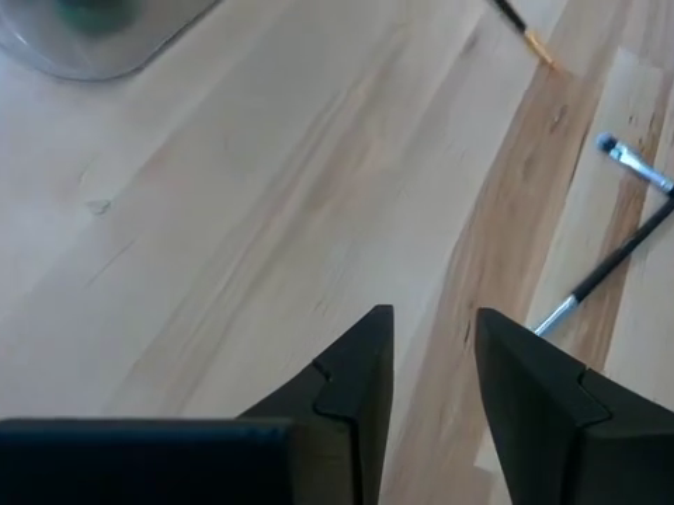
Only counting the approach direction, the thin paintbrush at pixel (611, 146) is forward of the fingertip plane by 6.7 inches.
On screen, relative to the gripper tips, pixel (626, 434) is lower.
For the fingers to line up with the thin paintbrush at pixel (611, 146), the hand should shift 4.5 inches right.
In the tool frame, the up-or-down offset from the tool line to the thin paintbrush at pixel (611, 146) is 1.0 inches up.
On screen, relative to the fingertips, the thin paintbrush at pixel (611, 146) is higher.
